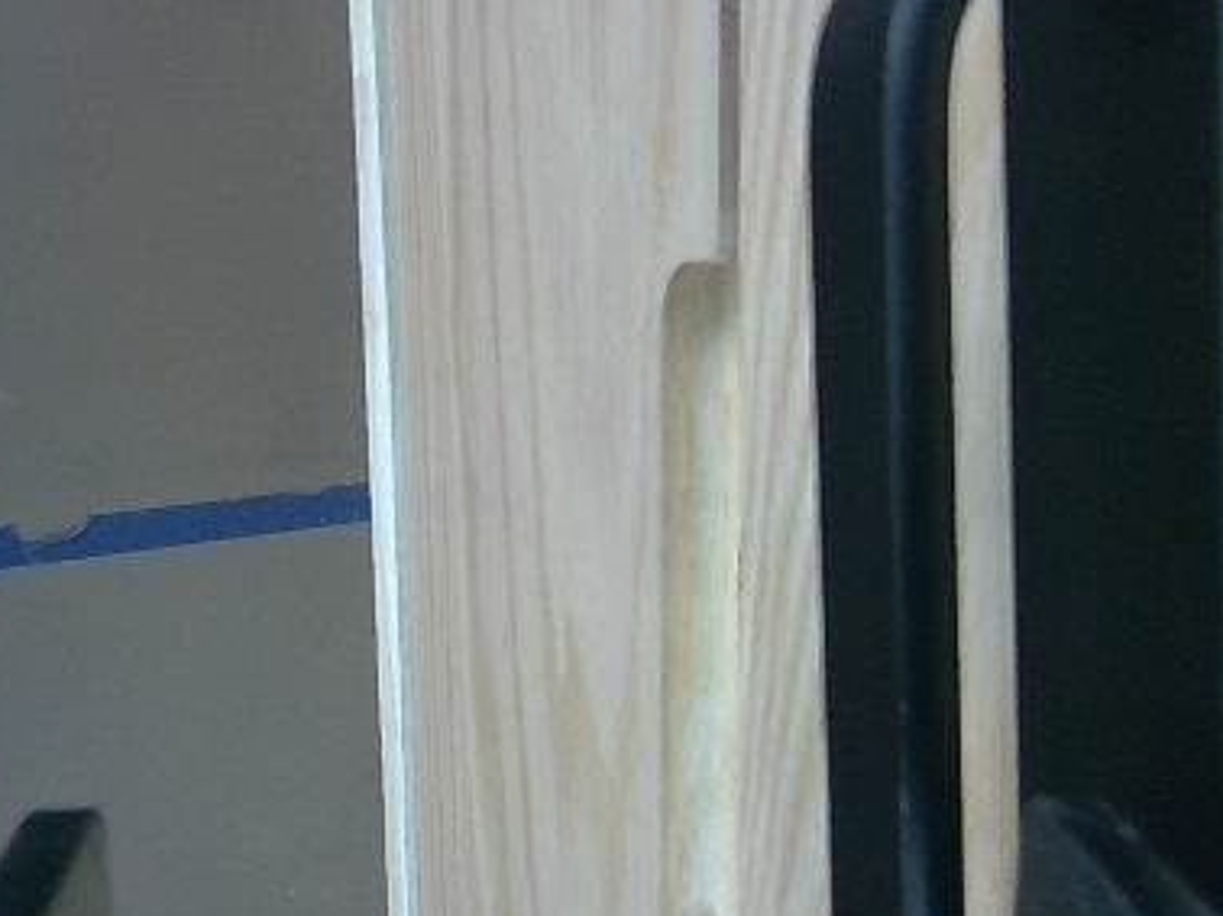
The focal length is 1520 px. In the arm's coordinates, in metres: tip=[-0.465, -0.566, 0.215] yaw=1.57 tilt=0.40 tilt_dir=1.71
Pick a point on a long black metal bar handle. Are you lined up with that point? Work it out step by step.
Long black metal bar handle: pixel (881, 79)
Going straight down, the gripper lands at: (172, 527)
Offset right in the image ≈ 0.021 m
Offset up in the image ≈ 0.077 m
Image right, in the arm's axes = (cos(yaw), sin(yaw)) = (cos(1.57), sin(1.57)) = (0.001, 1.000)
Image up, in the arm's axes = (-sin(yaw), cos(yaw)) = (-1.000, 0.001)
Move = offset right × image right + offset up × image up = 0.021 × (0.001, 1.000) + 0.077 × (-1.000, 0.001) = (-0.077, 0.021) m
New position = tip + move = (-0.465, -0.566) + (-0.077, 0.021) = (-0.542, -0.545) m
Distance to move = √((-0.077)² + 0.021²) = 0.080 m
Lined up (within 0.02 m)? 0.080 ≥ 0.02, so no
